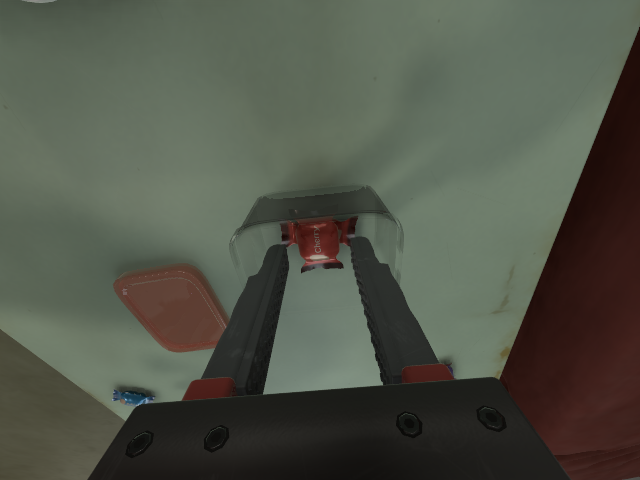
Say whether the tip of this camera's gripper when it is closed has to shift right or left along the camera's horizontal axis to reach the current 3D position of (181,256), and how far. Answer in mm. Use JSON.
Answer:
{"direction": "left", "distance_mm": 108}

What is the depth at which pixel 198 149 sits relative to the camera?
0.16m

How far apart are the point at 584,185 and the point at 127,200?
45.8 centimetres

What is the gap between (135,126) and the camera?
0.15 metres

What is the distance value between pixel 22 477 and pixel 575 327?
8.415 feet

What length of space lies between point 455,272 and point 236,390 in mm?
205

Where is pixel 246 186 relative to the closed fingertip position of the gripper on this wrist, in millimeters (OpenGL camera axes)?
(-48, 44, -8)

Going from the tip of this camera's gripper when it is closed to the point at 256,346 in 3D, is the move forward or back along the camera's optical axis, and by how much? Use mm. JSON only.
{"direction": "back", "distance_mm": 81}

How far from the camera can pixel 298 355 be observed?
0.941 ft

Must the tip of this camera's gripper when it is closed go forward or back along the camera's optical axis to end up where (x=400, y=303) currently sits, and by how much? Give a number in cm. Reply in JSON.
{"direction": "back", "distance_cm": 6.9}

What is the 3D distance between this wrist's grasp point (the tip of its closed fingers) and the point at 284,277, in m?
0.03

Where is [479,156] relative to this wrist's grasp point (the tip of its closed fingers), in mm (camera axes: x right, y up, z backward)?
(102, 61, -1)

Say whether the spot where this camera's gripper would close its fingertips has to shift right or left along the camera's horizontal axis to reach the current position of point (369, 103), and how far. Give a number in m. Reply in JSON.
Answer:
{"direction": "right", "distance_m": 0.029}

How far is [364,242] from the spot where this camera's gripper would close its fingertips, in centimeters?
3.1

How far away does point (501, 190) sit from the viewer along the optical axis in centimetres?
18.3

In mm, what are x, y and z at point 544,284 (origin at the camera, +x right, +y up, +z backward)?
(331, -66, -390)

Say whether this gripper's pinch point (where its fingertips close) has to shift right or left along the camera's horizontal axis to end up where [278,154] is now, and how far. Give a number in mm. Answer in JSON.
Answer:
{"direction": "left", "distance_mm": 25}

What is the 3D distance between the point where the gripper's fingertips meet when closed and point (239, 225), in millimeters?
66

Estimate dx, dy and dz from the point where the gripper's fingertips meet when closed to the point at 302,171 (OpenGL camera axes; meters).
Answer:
(-0.011, 0.052, -0.003)

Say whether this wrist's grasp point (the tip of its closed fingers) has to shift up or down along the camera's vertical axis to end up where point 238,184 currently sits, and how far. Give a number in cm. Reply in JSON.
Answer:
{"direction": "up", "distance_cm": 4.5}
